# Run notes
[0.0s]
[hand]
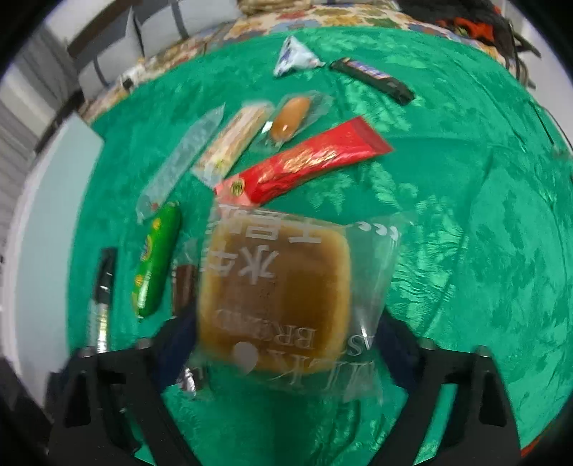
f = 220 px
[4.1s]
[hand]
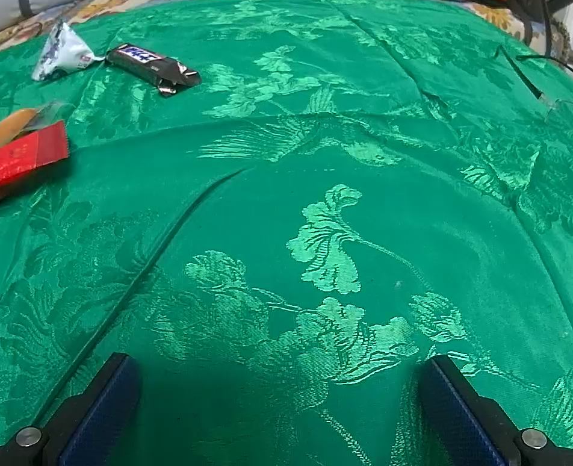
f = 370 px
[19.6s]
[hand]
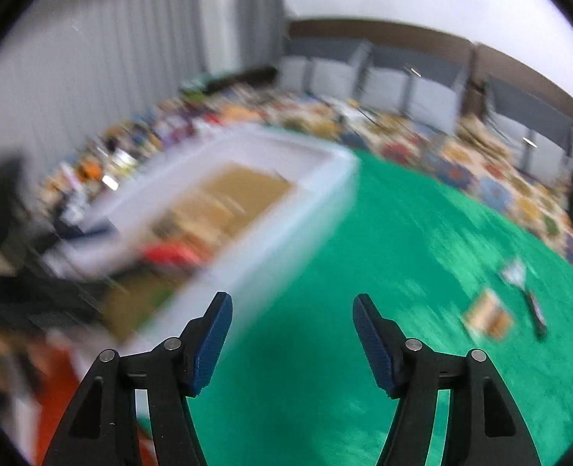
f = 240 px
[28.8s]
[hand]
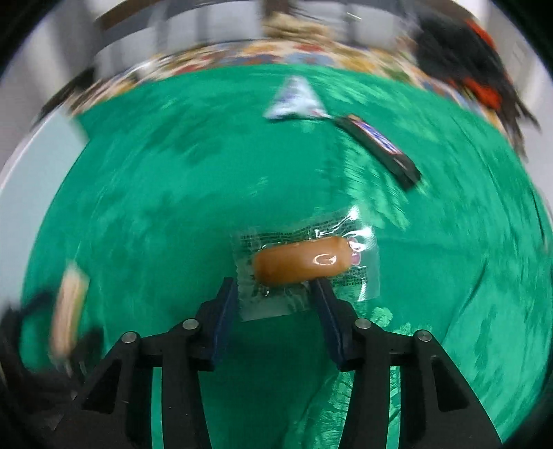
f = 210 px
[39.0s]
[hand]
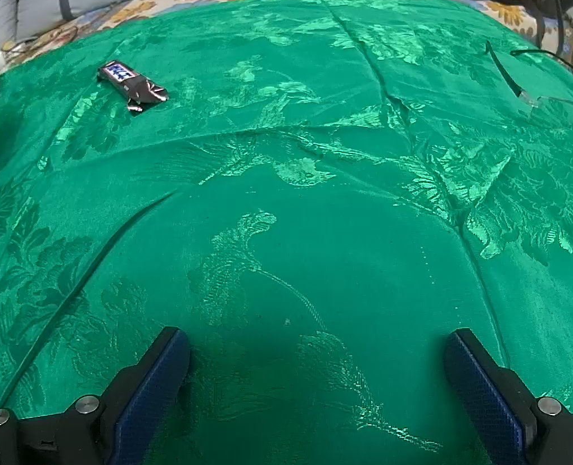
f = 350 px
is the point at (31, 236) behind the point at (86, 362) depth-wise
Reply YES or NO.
YES
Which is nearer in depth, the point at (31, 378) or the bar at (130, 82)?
Of the point at (31, 378) and the bar at (130, 82), nearest the camera position is the point at (31, 378).
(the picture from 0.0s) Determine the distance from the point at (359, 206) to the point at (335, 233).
distance from the point at (359, 206) to the point at (335, 233) is roughly 6.7 centimetres
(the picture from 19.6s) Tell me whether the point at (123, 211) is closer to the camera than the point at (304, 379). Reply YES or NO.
NO
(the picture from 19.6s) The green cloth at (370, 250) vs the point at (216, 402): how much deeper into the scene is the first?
Taking the point at (216, 402) as the reference, the green cloth at (370, 250) is farther away by 14.5 centimetres.
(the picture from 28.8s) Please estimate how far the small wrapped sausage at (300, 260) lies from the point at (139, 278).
The small wrapped sausage at (300, 260) and the point at (139, 278) are 11.9 centimetres apart.
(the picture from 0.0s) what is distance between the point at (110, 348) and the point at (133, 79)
distance from the point at (110, 348) to the point at (133, 79) is roughly 98.5 centimetres
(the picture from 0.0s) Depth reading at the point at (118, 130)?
The z-distance from the camera to the point at (118, 130) is 29.6 centimetres.
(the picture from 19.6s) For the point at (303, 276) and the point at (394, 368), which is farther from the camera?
Looking at the point at (303, 276) and the point at (394, 368), the one further back is the point at (303, 276).
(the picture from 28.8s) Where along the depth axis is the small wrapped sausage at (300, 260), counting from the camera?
The distance from the camera to the small wrapped sausage at (300, 260) comes out to 11.1 centimetres.
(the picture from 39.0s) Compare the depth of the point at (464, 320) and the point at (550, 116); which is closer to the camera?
Of the point at (550, 116) and the point at (464, 320), the one nearer the lens is the point at (464, 320).
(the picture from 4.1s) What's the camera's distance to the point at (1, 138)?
The distance from the camera to the point at (1, 138) comes out to 18.6 centimetres.
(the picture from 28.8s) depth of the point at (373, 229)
The photo places the point at (373, 229) at a depth of 14.4 centimetres.
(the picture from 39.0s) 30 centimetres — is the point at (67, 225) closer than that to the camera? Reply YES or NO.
YES
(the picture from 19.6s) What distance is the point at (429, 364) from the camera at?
The photo places the point at (429, 364) at a depth of 6.1 centimetres.
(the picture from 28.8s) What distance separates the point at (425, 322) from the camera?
The camera sees the point at (425, 322) at a depth of 10.7 centimetres.
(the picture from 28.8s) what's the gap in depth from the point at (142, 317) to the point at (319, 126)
The distance from the camera to the point at (319, 126) exceeds that to the point at (142, 317) by 8.5 centimetres.
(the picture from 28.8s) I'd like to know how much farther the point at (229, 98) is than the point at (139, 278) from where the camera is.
With the point at (139, 278) set to zero depth, the point at (229, 98) sits at 11.3 centimetres.
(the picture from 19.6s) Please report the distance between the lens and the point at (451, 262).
The estimated depth of the point at (451, 262) from the camera is 32.0 centimetres.
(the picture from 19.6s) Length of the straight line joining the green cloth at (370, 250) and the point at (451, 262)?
The green cloth at (370, 250) and the point at (451, 262) sit about 14.6 centimetres from each other.
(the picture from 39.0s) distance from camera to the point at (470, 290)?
The distance between the lens and the point at (470, 290) is 11.9 centimetres.
